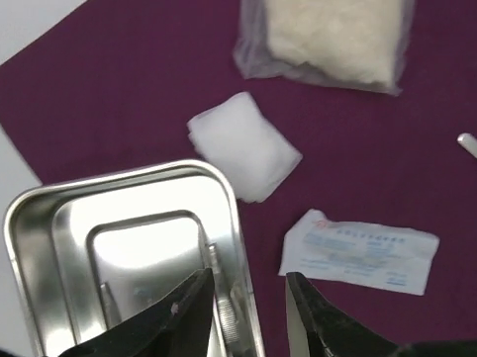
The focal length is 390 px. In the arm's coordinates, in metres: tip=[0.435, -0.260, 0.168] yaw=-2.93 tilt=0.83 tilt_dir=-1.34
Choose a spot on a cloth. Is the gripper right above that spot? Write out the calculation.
Cloth: at (231, 134)
Where the gripper would land: (259, 243)
Offset right in the picture ≈ -0.019 m
Offset up in the picture ≈ 0.080 m
Picture right, in the arm's axes = (cos(yaw), sin(yaw)) = (cos(-2.93), sin(-2.93)) = (-0.978, -0.210)
Picture up, in the arm's axes = (-sin(yaw), cos(yaw)) = (0.210, -0.978)
Move = offset right × picture right + offset up × picture up = -0.019 × (-0.978, -0.210) + 0.080 × (0.210, -0.978) = (0.035, -0.074) m
Target = tip + move = (0.435, -0.260) + (0.035, -0.074) = (0.470, -0.334) m
Length of the move = √(0.035² + (-0.074)²) = 0.082 m
Lined up (within 0.02 m)? 0.082 ≥ 0.02, so no
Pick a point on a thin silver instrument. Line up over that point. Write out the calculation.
Thin silver instrument: at (468, 140)
Where the gripper would land: (259, 243)
Offset right in the picture ≈ 0.155 m
Offset up in the picture ≈ 0.076 m
Picture right, in the arm's axes = (cos(yaw), sin(yaw)) = (cos(-2.93), sin(-2.93)) = (-0.978, -0.210)
Picture up, in the arm's axes = (-sin(yaw), cos(yaw)) = (0.210, -0.978)
Move = offset right × picture right + offset up × picture up = 0.155 × (-0.978, -0.210) + 0.076 × (0.210, -0.978) = (-0.136, -0.107) m
Target = tip + move = (0.435, -0.260) + (-0.136, -0.107) = (0.299, -0.367) m
Length of the move = √((-0.136)² + (-0.107)²) = 0.173 m
Lined up before moving (within 0.02 m)? 0.173 ≥ 0.02, so no
